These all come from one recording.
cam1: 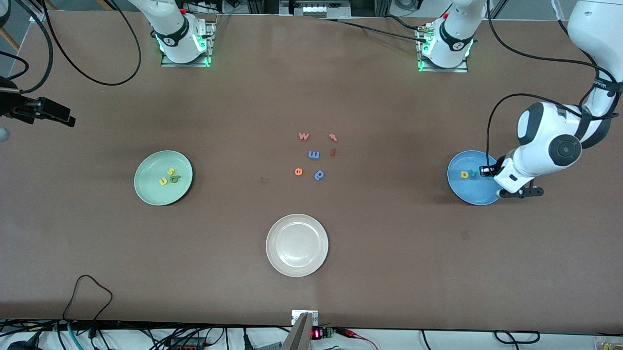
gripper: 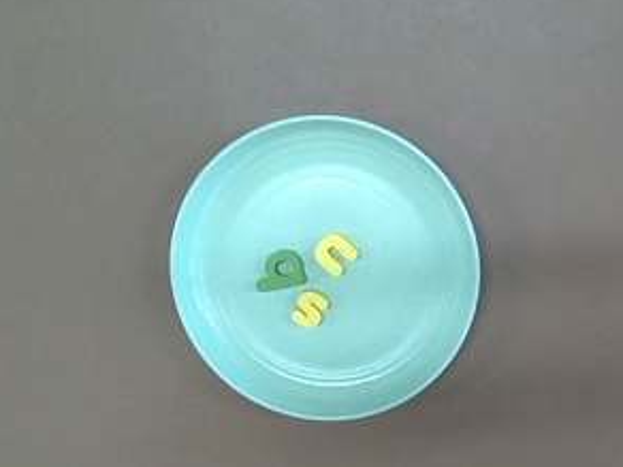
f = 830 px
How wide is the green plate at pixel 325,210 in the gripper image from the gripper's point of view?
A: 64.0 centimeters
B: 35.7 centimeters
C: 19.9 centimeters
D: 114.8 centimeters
C
